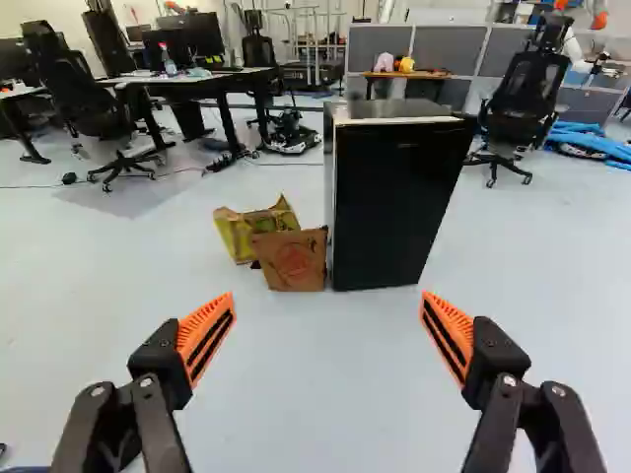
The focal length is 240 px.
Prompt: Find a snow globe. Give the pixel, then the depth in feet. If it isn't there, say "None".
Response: None

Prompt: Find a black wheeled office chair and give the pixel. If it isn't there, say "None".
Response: [94, 103]

